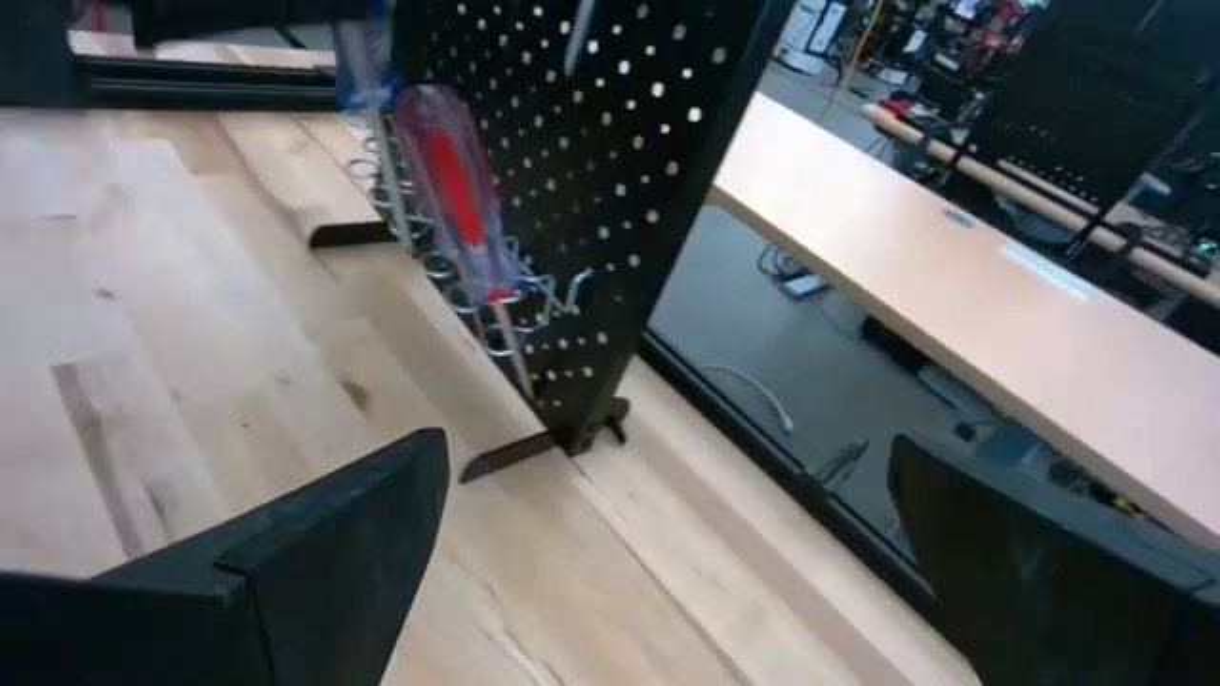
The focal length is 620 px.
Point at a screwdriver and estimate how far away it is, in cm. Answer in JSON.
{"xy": [433, 126], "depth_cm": 26.6}
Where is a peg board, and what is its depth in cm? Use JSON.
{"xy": [607, 136], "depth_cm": 30.5}
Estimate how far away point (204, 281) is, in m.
0.426
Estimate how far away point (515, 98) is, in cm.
34.2
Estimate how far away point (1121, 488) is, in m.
0.730
